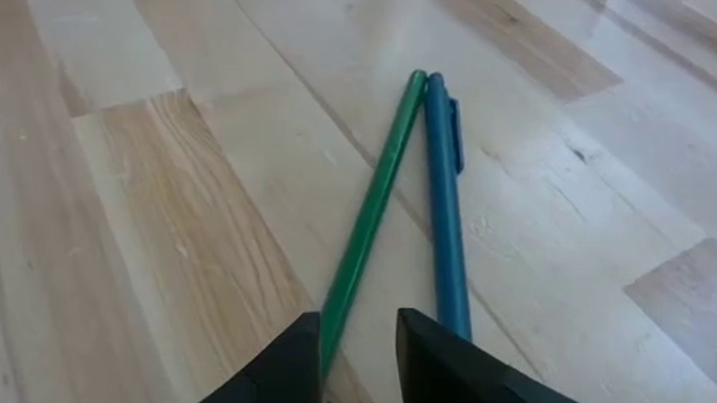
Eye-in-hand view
The teal-blue pen at pixel (443, 200) on the left side of the tool? Yes or no?
No.
The green pencil at pixel (370, 216) is the target. How far do I shift sideways and vertically to align?
About 8 mm right and 13 mm up.
What is the forward (approach-axis) distance from the jaw tips to the teal-blue pen at pixel (443, 200)?
Approx. 57 mm.
Work out how far the green pencil at pixel (370, 216) is from the camera's viewpoint.
Its depth is about 153 mm.
